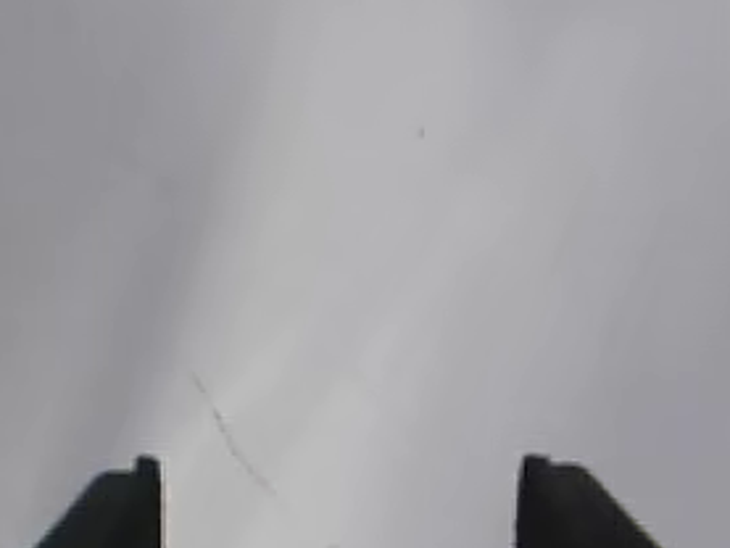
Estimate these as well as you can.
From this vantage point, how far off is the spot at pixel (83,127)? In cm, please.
That's 30.6 cm.
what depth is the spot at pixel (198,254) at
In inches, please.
Looks like 12.1 in.
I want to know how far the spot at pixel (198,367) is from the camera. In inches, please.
Close to 12.1 in.
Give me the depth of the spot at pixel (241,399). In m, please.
The camera is 0.308 m from the spot at pixel (241,399).
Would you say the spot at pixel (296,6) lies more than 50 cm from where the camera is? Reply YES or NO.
NO.
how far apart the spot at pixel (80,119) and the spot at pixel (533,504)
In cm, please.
Close to 22.0 cm.
